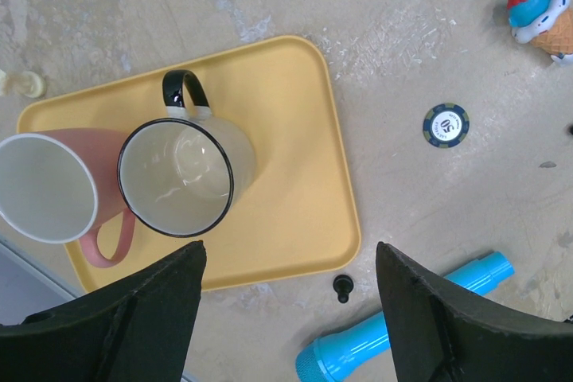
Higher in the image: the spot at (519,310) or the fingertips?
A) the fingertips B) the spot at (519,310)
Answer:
A
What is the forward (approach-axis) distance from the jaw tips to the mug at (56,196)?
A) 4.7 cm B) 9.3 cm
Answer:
B
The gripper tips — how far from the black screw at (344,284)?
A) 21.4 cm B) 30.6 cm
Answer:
A
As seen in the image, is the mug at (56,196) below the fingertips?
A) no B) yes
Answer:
A
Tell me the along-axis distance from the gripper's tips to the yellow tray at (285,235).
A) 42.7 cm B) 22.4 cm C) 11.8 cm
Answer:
C
